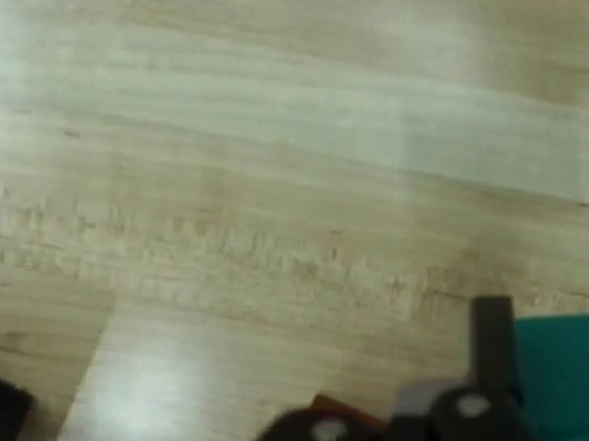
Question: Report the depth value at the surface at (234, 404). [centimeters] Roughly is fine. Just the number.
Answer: 29

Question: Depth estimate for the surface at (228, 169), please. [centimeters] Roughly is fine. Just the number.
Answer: 27

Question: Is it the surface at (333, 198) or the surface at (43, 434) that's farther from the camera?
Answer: surface at (43, 434)

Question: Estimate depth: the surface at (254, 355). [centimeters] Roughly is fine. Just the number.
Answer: 29

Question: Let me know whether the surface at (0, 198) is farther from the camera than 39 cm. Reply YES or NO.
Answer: NO

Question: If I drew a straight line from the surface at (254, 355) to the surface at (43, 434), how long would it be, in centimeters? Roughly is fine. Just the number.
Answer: 7

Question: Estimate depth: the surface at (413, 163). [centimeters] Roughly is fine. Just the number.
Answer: 26

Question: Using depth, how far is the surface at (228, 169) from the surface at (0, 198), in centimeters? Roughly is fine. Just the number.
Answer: 7

